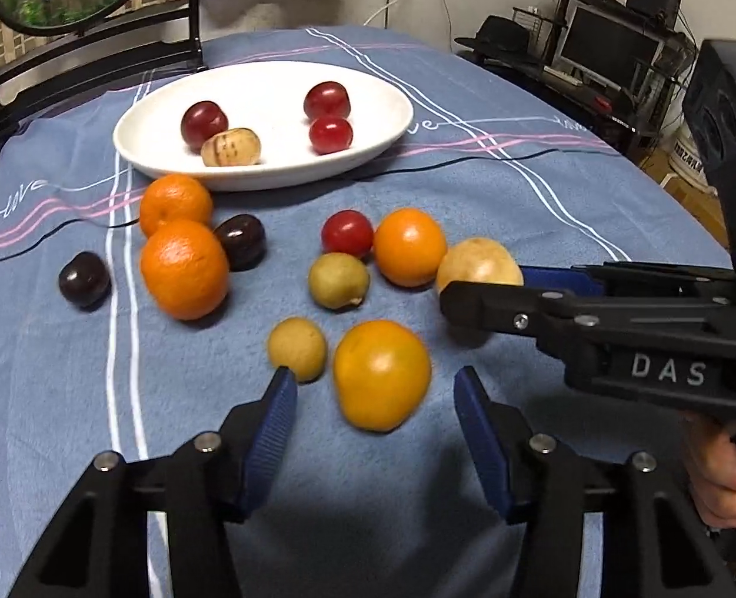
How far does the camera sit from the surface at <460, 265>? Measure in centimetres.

14.6 centimetres

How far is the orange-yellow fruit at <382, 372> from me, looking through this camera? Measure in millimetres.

122 millimetres

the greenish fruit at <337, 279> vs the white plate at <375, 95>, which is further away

The white plate

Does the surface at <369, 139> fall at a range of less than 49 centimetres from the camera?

Yes

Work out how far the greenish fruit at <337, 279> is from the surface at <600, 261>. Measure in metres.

0.183 metres

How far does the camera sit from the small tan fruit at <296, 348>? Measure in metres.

0.136 metres

